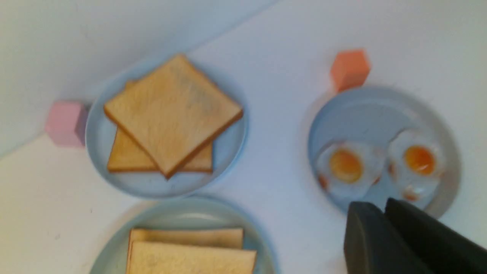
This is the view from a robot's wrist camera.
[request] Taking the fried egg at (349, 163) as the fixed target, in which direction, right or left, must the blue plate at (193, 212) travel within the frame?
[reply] right
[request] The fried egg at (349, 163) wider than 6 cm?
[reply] yes
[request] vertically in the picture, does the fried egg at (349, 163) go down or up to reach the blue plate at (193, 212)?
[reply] down
